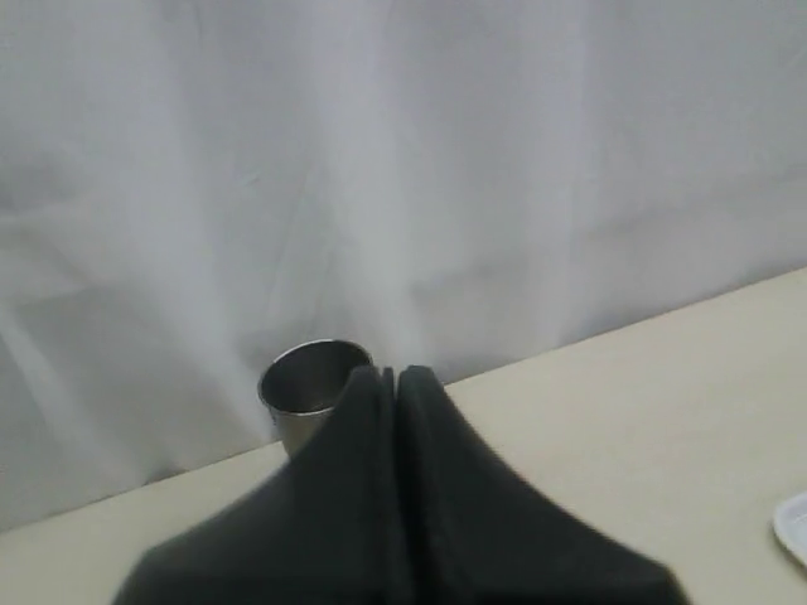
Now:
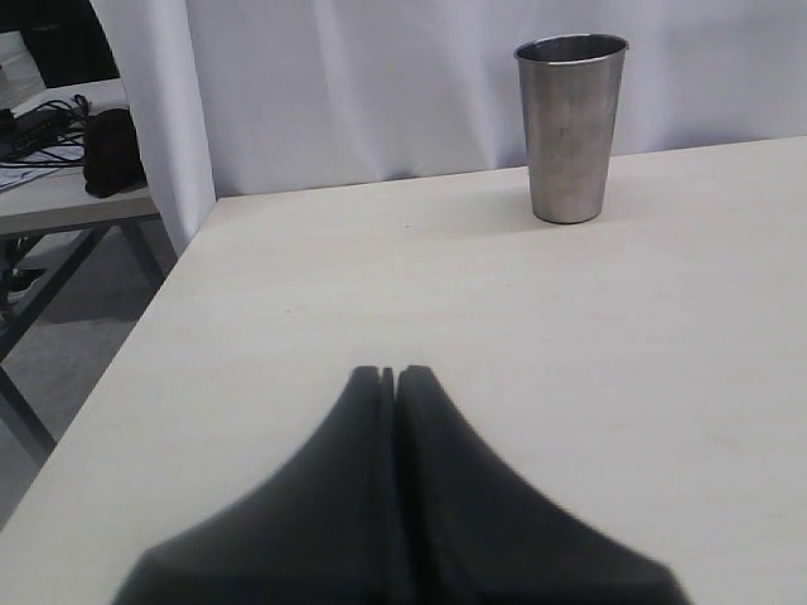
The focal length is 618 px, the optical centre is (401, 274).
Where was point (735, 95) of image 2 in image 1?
[483, 326]
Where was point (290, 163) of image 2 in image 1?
[16, 495]
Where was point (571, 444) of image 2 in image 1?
out of view
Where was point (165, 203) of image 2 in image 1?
out of view
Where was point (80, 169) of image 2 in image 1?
out of view
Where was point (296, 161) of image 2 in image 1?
[24, 492]
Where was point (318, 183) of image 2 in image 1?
[58, 504]
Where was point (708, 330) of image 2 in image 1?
out of view
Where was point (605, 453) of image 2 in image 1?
out of view
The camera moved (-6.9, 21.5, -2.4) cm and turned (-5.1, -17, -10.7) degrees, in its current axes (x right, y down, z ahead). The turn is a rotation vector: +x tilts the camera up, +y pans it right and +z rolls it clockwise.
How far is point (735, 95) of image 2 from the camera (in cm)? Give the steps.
In image 1: (483, 326)
Lens distortion: small
With the camera's turn undone = (483, 326) rotated by (5.1, 17, 10.7) degrees = (674, 307)
Disparity in y = 307 − 95 = 212 px
Pixels from centre = 307 − 274 = 33 px
Depth = (focal length × move down − pixels from centre × move ahead) / disparity = (618 × 21.5 − 33 × (-2.4)) / 212 = (13287 − (-79.2)) / 212 = 13366.2 / 212 = 63.0 cm
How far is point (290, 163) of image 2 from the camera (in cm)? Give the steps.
In image 1: (16, 495)
Lens distortion: small
With the camera's turn undone = (16, 495) rotated by (5.1, 17, 10.7) degrees = (217, 363)
Disparity in y = 363 − 163 = 200 px
Pixels from centre = 363 − 274 = 89 px
Depth = (focal length × move down − pixels from centre × move ahead) / disparity = (618 × 21.5 − 89 × (-2.4)) / 200 = (13287 − (-213.6)) / 200 = 13500.6 / 200 = 67.5 cm
